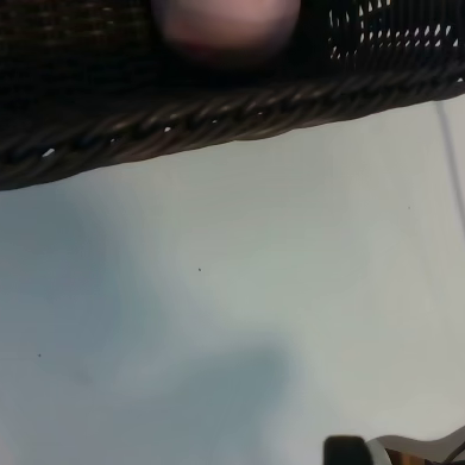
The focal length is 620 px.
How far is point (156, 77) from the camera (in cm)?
26.8
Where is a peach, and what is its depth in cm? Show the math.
Position in the image: (227, 23)
Edge pixels: (162, 35), (290, 35)
Size in pixels = 290 - 162 = 128 px
Actual size ≈ 5.8 cm
Depth = focal length * actual size / size in pixels = 620 * 5.8 / 128 = 28.1 cm
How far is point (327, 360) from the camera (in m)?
0.34
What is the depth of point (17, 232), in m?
0.25
